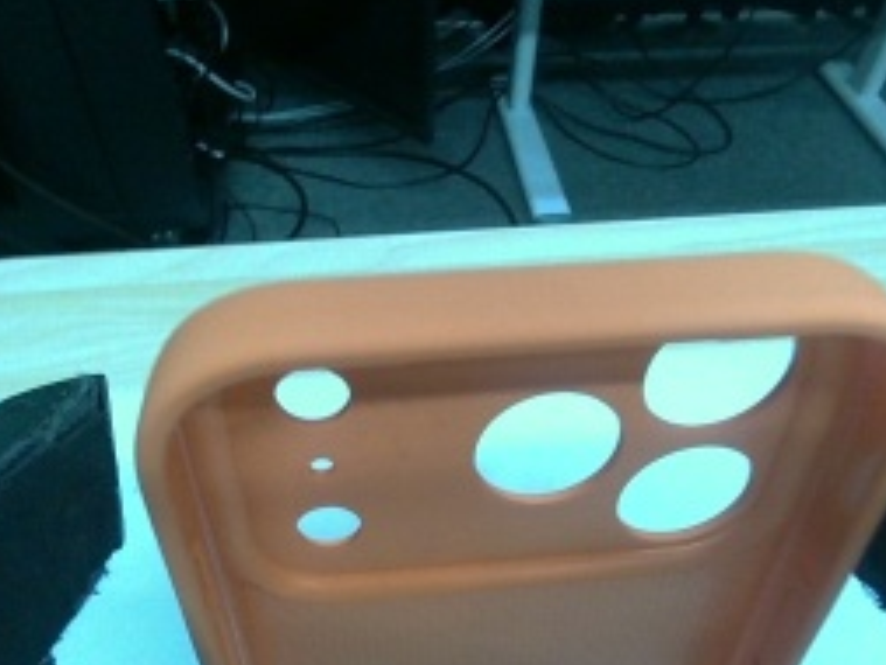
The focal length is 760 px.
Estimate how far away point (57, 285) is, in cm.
32.3
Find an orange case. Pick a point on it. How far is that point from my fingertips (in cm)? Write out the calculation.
Where the fingertips would meet: pixel (474, 407), depth: about 11.4 cm
Orange case: pixel (509, 638), depth: about 9.5 cm
Ahead = object depth - fingertip depth = 9.5 - 11.4 = -1.9 cm
Right of the fingertips: about 0.3 cm
Down from the fingertips: about 2.8 cm
Total distance = sqrt(ahead^2 + right^2 + down^2) = sqrt((-1.9)^2 + 0.3^2 + 2.8^2) = 3.4 cm
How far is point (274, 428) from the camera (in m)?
0.068
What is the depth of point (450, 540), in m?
0.079
